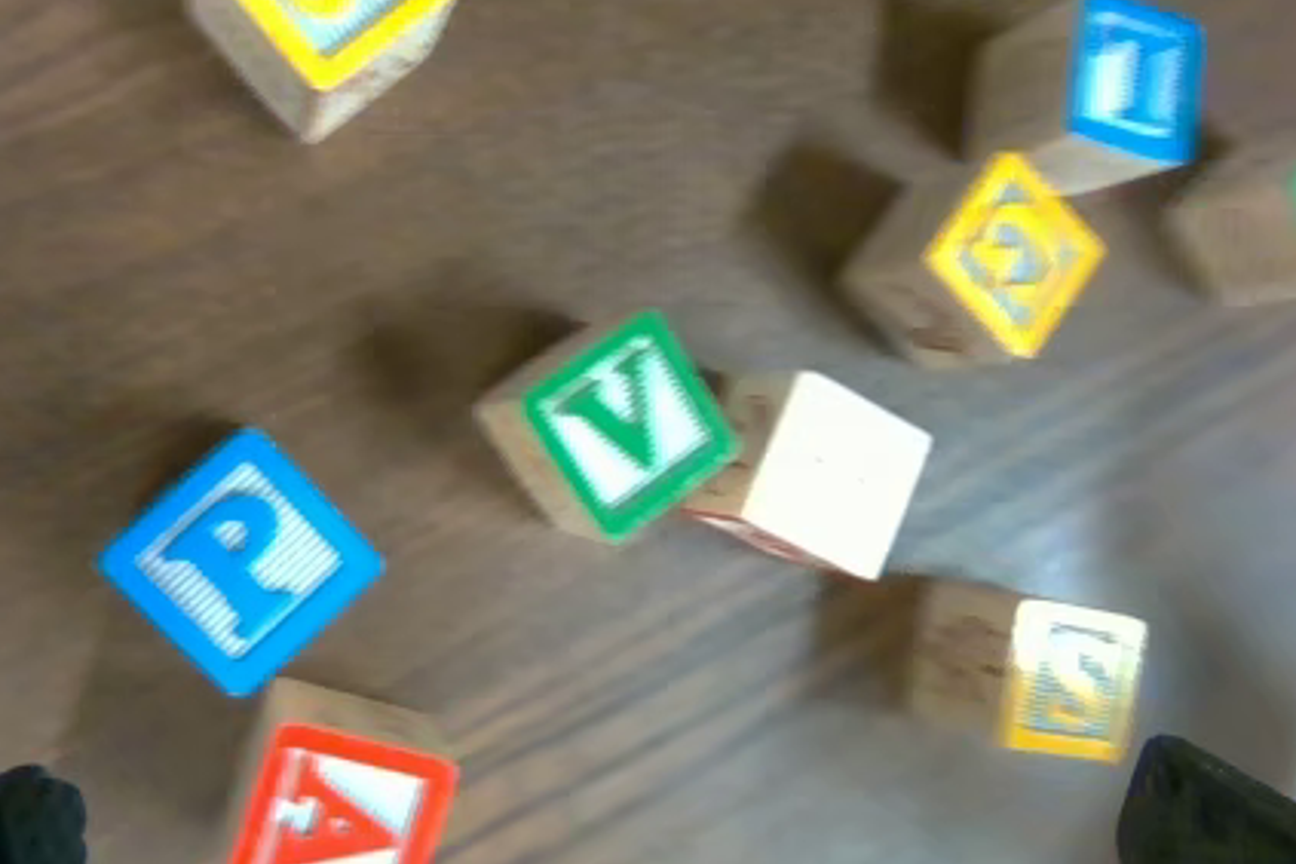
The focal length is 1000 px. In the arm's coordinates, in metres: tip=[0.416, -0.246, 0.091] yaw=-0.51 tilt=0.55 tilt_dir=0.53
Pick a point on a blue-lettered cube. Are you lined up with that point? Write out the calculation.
Blue-lettered cube: pixel (240, 562)
Going straight down, the gripper lands at: (408, 647)
Offset right in the image ≈ -0.030 m
Offset up in the image ≈ 0.020 m
Image right, in the arm's axes = (cos(yaw), sin(yaw)) = (cos(-0.51), sin(-0.51)) = (0.873, -0.488)
Image up, in the arm's axes = (-sin(yaw), cos(yaw)) = (0.488, 0.873)
Move = offset right * image right + offset up * image up = -0.030 * (0.873, -0.488) + 0.020 * (0.488, 0.873) = (-0.016, 0.032) m
Goal = tip + move = (0.416, -0.246) + (-0.016, 0.032) = (0.400, -0.214) m
Distance to move = sqrt((-0.016)^2 + 0.032^2) = 0.036 m
Lined up (within 0.02 m)? 0.036 >= 0.02, so no
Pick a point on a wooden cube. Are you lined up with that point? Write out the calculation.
Wooden cube: pixel (819, 482)
Going straight down, the gripper lands at: (408, 647)
Offset right in the image ≈ 0.071 m
Offset up in the image ≈ 0.033 m
Image right, in the arm's axes = (cos(yaw), sin(yaw)) = (cos(-0.51), sin(-0.51)) = (0.873, -0.488)
Image up, in the arm's axes = (-sin(yaw), cos(yaw)) = (0.488, 0.873)
Move = offset right * image right + offset up * image up = 0.071 * (0.873, -0.488) + 0.033 * (0.488, 0.873) = (0.078, -0.006) m
Goal = tip + move = (0.416, -0.246) + (0.078, -0.006) = (0.494, -0.252) m
Distance to move = sqrt(0.078^2 + (-0.006)^2) = 0.078 m
Lined up (within 0.02 m)? 0.078 >= 0.02, so no
